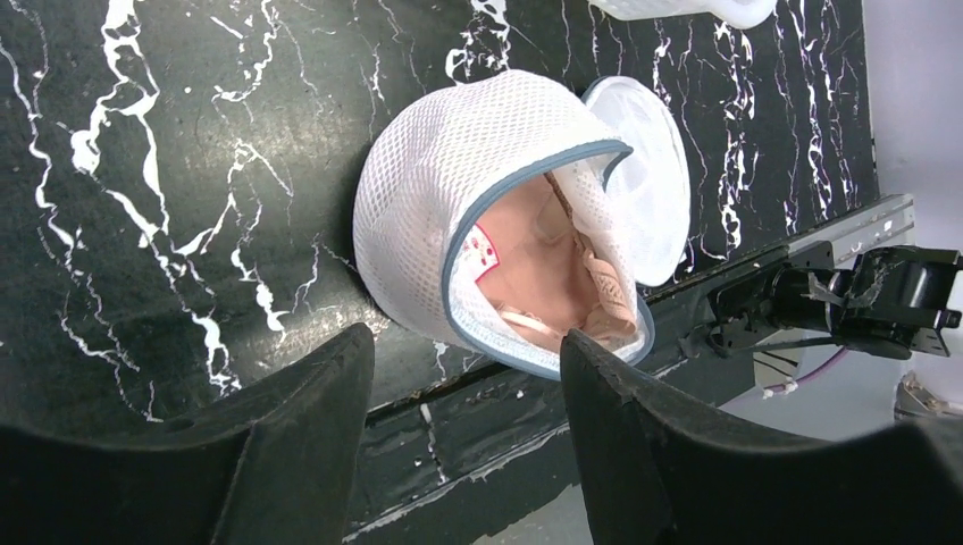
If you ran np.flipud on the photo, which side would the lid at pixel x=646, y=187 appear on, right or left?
right
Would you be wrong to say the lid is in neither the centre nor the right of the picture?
yes
